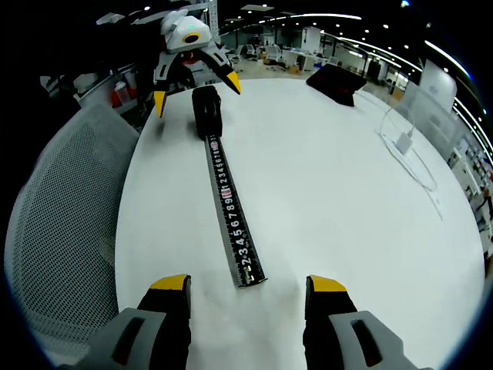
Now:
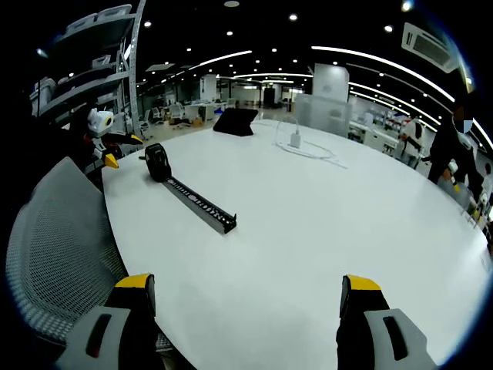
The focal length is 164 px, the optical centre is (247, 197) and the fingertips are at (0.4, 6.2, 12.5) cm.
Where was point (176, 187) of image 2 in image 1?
[214, 155]
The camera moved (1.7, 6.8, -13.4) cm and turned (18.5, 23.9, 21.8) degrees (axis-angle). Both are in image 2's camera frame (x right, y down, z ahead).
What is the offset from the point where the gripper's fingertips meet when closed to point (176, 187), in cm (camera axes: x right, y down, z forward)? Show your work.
Same point in image 1: (214, 155)
Lens distortion: small
With the camera's turn undone = (214, 155) rotated by (-18.5, -23.9, -21.8) degrees = (128, 238)
Disparity in y = 238 - 187 = 51 px
Pixels from centre = 238 - 197 = 41 px
Depth = (focal length · move down - pixels from centre · move ahead) / disparity = (164 · 6.8 - 41 · (-13.4)) / 51 = (1115.2 - (-549.4)) / 51 = 1664.6 / 51 = 32.6 cm
Right of the camera ≈ -15.2 cm
Down from the camera ≈ -2.0 cm
From the fingertips = (right, down, depth) - fingertips = (-15.2, -2.0, 32.6) - (0.4, 6.2, 12.5) = (-15.6, -8.2, 20.1) cm
Between the fingers? no
